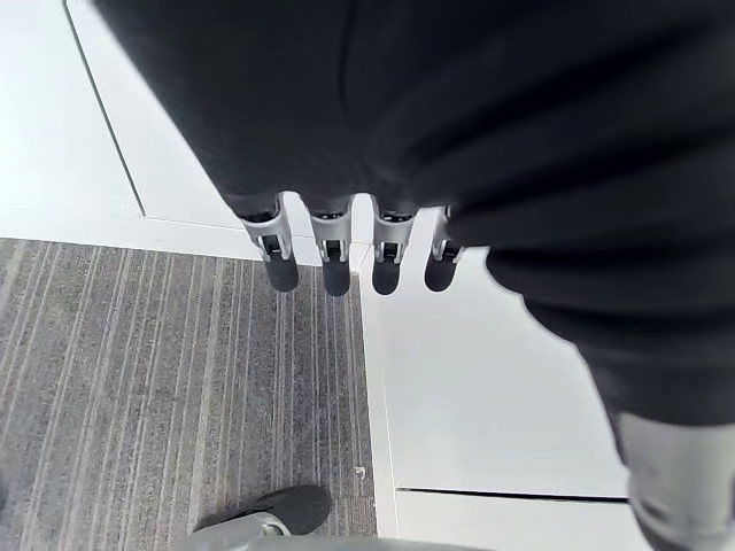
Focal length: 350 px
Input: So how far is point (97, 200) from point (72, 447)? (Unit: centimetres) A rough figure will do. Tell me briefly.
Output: The straight-line distance between point (97, 200) and point (72, 447) is 35 cm.
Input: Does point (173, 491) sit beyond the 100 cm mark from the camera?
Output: No.
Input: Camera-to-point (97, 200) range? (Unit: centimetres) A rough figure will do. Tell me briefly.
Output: Point (97, 200) sits 51 cm from the camera.
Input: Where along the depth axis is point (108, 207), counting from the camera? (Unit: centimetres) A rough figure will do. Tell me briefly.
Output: The z-distance from the camera to point (108, 207) is 53 cm.
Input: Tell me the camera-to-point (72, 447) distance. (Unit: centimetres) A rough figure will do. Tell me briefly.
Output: Along the camera's viewing axis, point (72, 447) is 48 cm out.
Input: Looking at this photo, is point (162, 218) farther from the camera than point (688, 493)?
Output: Yes.
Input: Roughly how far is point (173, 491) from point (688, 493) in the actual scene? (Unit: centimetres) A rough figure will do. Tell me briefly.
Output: The distance from point (173, 491) to point (688, 493) is 59 cm.
